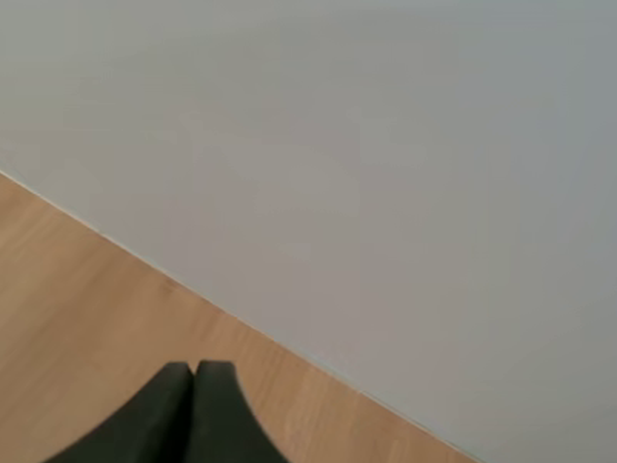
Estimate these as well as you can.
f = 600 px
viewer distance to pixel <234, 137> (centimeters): 38.2
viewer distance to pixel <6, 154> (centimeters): 46.0
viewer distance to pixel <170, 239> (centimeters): 45.3
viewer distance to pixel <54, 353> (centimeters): 38.9
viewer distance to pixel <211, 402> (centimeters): 9.8
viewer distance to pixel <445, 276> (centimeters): 39.1
